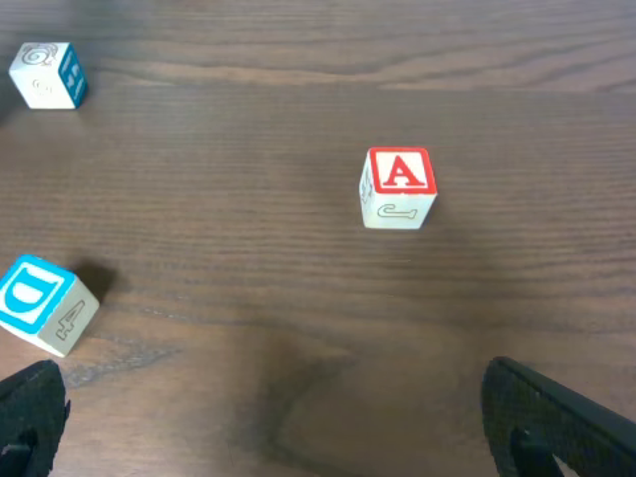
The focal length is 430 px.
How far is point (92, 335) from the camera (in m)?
0.198
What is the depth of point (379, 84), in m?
0.284
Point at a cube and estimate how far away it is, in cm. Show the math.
Pixel: (48, 74)
Edges: (48, 43), (48, 107)
Span in the image = 107 - 43 = 64 px
Physical span ~ 3.9 cm
Depth = focal length * physical span / span in the image = 430 * 3.9 / 64 = 26.2 cm
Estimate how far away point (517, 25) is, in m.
0.315
